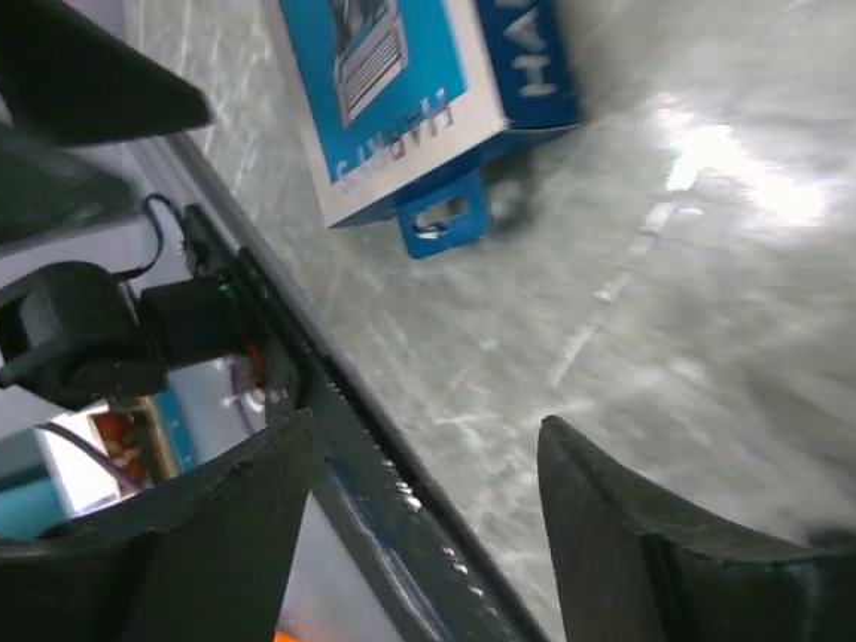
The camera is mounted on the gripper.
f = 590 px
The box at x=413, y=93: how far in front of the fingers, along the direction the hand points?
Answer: ~0.099 meters
